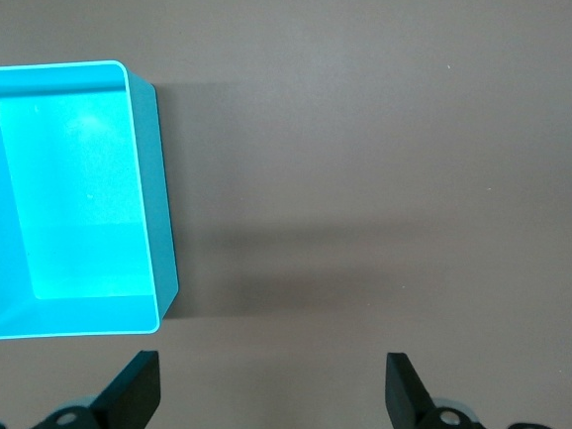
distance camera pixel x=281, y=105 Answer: Around 20.4in.
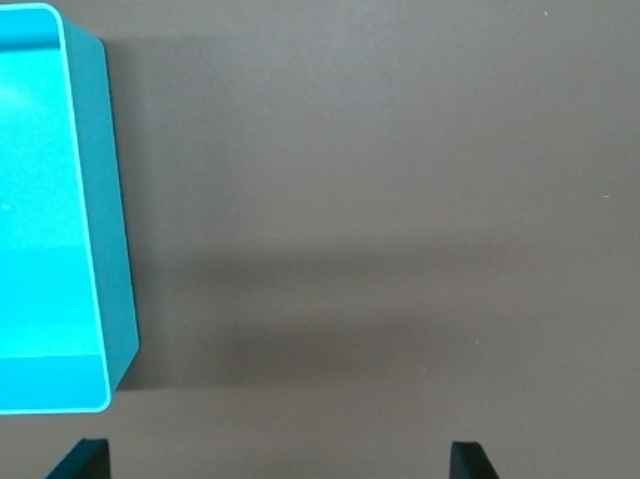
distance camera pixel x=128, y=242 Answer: Around 21.6in.
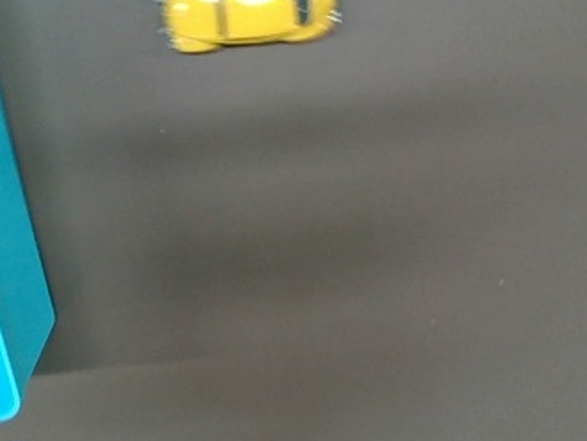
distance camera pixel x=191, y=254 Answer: Around 19.8in.
